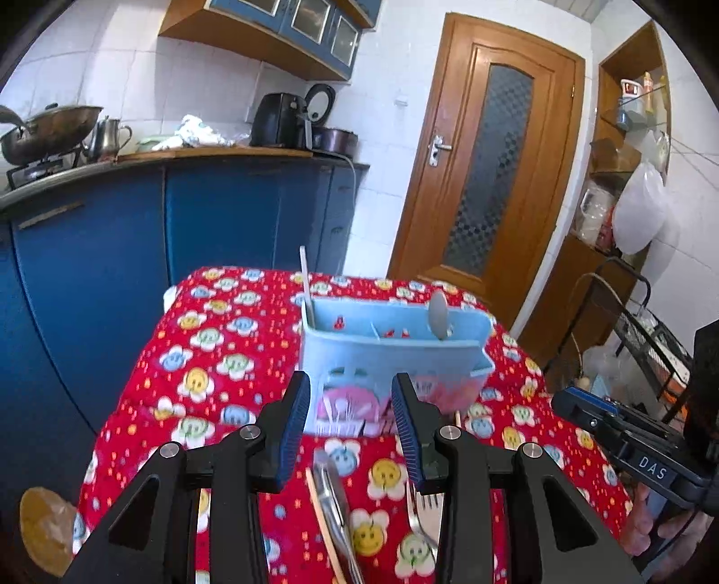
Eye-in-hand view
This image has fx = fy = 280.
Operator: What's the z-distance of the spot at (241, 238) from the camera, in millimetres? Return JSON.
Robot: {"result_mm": 812}
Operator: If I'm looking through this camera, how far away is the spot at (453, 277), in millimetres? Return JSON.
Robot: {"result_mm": 1562}
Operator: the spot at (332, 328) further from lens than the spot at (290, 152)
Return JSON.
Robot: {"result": false}
